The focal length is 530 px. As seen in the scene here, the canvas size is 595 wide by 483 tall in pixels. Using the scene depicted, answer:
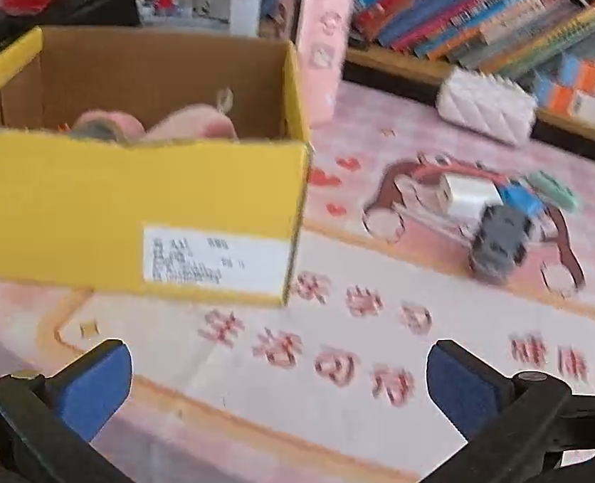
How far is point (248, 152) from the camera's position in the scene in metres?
0.276

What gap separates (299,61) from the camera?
0.530 metres

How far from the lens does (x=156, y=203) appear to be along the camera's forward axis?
29.0 centimetres

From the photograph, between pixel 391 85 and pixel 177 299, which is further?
pixel 391 85

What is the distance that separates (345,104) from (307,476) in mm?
497

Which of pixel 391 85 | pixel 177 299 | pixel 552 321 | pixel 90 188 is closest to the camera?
pixel 90 188

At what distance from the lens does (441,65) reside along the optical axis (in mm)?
739

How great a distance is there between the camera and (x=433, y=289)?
1.254ft

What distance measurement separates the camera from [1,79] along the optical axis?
349mm

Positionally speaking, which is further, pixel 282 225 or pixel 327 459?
pixel 282 225

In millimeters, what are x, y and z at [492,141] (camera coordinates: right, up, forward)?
(247, 124, 630)

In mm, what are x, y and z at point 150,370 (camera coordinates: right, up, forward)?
(-82, -74, 286)

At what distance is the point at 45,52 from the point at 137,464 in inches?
14.36

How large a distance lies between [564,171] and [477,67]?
0.727 ft

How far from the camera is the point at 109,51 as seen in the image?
1.428ft

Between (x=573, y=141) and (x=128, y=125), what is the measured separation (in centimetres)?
58.0

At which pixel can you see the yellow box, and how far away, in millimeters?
[114, 211], 292 millimeters

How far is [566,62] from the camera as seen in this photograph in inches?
24.71
